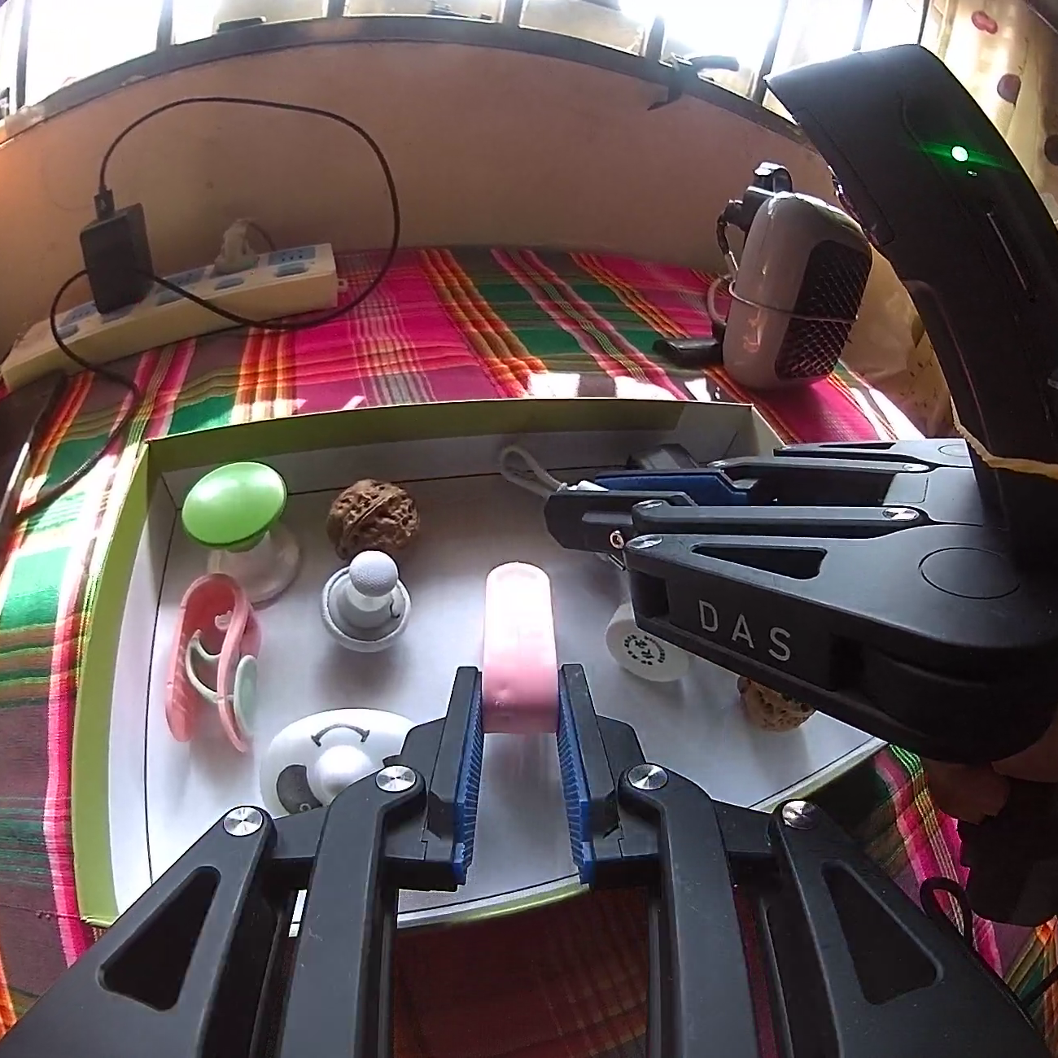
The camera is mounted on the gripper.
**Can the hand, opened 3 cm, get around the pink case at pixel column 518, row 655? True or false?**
true

